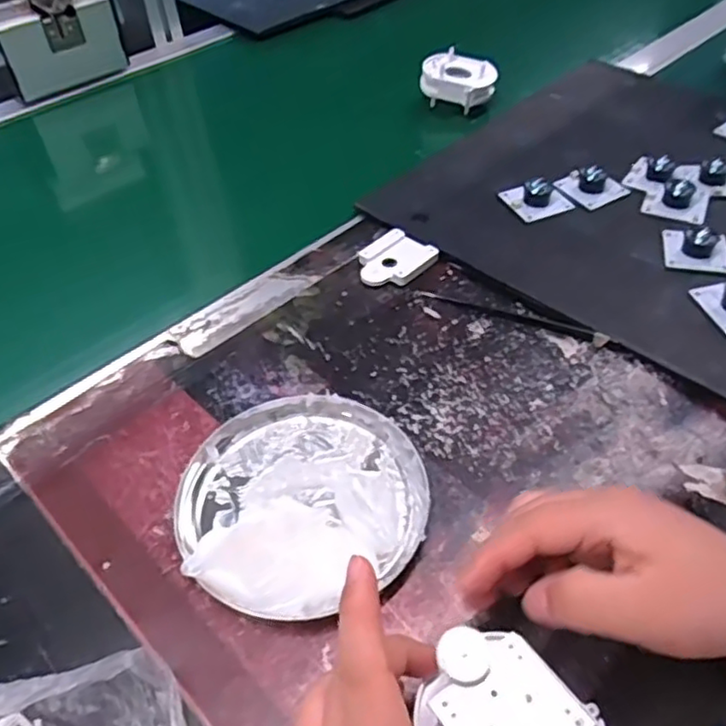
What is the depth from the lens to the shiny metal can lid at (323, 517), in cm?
34.4
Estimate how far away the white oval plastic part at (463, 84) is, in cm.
64.3
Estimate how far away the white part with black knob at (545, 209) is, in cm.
51.6
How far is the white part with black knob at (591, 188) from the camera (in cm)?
52.7
